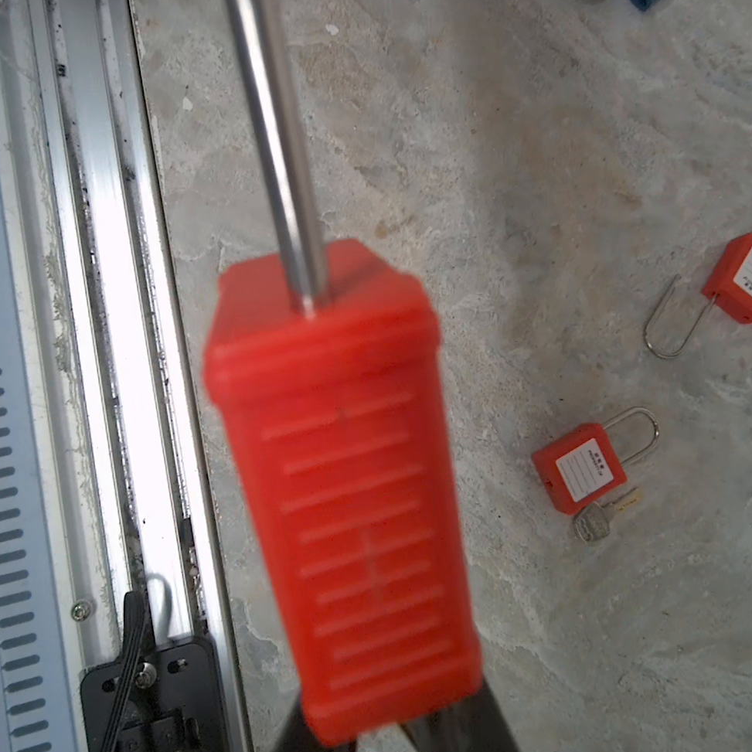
1. Would cropping away the right half of the photo leave the white label at x=580, y=471 in it?
no
2. To widen the gap between the silver-headed key at x=596, y=522 and the red ribbed plastic padlock at x=348, y=515 by nudging only the red ribbed plastic padlock at x=348, y=515, which side of the red ribbed plastic padlock at x=348, y=515 do you touch, left or right, in the camera's view?
right
3. From the camera's view, which side of the red ribbed plastic padlock at x=348, y=515 faces away from the white label at x=580, y=471, right or left, so a sideways reach there won't hit the white label at x=580, y=471?
left
4. If the arm drove the camera straight at either of the white label at x=580, y=471 or the red ribbed plastic padlock at x=348, y=515 at the same speed, which would leave less time to stop before impact?
the red ribbed plastic padlock
